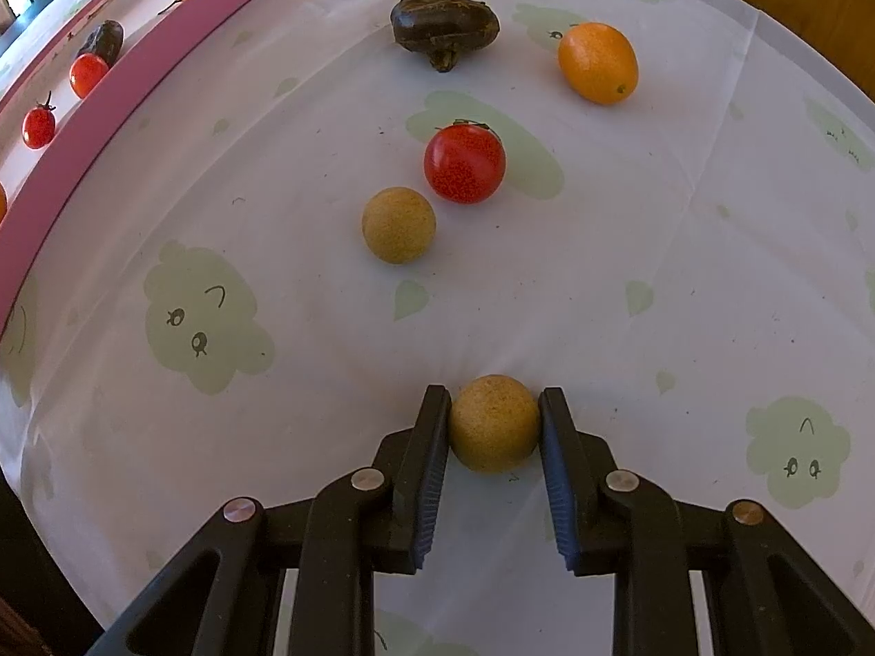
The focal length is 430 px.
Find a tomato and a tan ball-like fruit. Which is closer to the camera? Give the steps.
Tomato: pixel (465, 161), depth: about 13.3 cm
Tan ball-like fruit: pixel (494, 431), depth: about 10.3 cm
Compare the depths: 10.3 < 13.3
Closer: tan ball-like fruit
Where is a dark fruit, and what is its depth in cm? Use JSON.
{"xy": [445, 24], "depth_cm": 14.9}
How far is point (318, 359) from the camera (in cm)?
12.3
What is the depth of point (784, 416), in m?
0.13
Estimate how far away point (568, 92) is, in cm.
17.6
